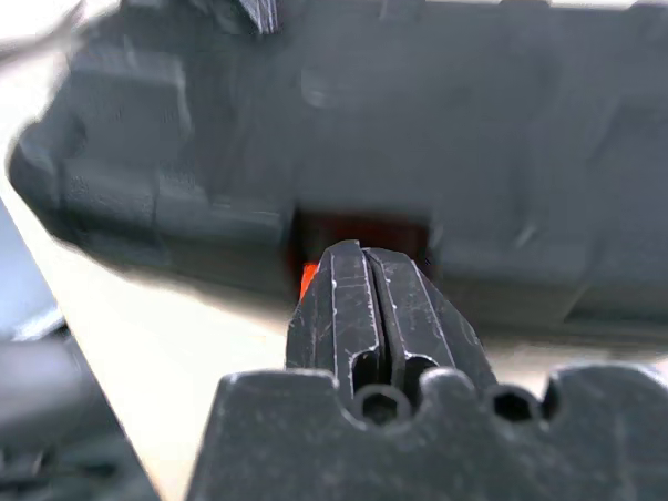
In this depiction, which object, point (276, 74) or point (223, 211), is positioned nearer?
point (223, 211)

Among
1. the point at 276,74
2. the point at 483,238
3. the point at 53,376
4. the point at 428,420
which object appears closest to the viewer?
the point at 428,420

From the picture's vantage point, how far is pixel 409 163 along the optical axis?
0.124 metres

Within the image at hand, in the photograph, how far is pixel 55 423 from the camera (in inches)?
13.46

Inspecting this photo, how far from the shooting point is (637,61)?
5.88 inches

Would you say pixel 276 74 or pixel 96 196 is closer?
pixel 96 196

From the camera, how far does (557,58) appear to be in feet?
0.496

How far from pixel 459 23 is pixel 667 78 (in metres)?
0.073

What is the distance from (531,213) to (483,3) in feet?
0.356

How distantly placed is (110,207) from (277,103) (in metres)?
0.060

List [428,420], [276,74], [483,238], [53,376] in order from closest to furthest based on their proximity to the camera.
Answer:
1. [428,420]
2. [483,238]
3. [276,74]
4. [53,376]

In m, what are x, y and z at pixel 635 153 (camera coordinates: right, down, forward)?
(0.087, -0.028, 0.125)

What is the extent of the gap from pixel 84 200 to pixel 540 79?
0.481 feet

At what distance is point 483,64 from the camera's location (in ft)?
0.498

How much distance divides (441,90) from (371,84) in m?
0.023

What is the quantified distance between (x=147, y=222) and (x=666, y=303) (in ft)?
0.435

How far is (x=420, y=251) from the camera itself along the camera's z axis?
113mm

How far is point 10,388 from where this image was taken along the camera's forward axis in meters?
0.314

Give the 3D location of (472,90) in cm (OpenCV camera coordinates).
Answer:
(4.6, -5.3, 14.4)

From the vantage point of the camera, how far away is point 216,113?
13.6 centimetres

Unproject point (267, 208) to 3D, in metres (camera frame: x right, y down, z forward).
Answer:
(-0.017, -0.011, 0.115)

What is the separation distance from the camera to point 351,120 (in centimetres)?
13.5
